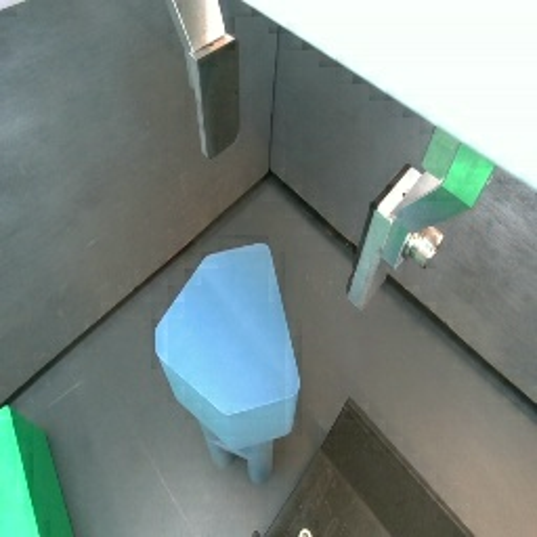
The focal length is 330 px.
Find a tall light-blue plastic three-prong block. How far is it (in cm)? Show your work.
Pixel: (225, 347)
Opposite edges: (170, 383), (292, 354)
Size in pixels = √((292 − 170)² + (383 − 354)²) = 125 px
Real size ≈ 5.7 cm
Distance from the camera = focal length × real size / size in pixels = 330 × 5.7 / 125 = 15.0 cm
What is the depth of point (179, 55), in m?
0.34
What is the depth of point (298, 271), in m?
0.35
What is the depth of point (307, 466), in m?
0.26
